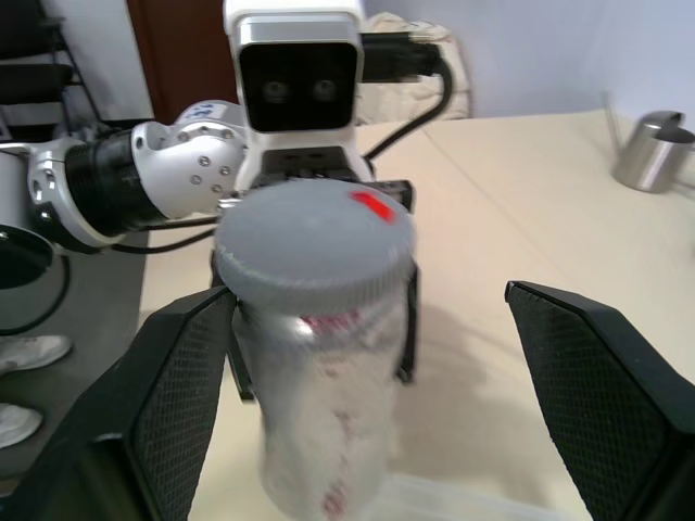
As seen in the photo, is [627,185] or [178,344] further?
[627,185]

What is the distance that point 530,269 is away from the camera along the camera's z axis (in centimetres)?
44.1

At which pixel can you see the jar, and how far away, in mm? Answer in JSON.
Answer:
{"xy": [316, 380], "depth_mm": 106}

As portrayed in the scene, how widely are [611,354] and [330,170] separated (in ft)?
0.41

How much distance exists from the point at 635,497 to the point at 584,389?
17 mm

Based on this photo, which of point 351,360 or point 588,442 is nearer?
point 588,442

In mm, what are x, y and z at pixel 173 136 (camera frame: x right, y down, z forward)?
(-95, -69, 245)

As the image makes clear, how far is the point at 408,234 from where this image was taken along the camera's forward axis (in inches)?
4.21

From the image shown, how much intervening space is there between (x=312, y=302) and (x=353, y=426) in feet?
0.15

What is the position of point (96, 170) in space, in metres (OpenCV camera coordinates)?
(-0.137, -0.049, 0.241)

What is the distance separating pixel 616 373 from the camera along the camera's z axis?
0.07 m

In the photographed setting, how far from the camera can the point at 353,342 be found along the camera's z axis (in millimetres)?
101

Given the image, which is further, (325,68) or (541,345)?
(325,68)

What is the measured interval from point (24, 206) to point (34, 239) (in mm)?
19

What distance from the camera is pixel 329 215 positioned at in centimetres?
11.2

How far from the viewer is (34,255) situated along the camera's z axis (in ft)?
0.85

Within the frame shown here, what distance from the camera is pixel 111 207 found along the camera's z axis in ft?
0.82

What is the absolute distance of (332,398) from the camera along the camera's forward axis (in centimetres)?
11.0
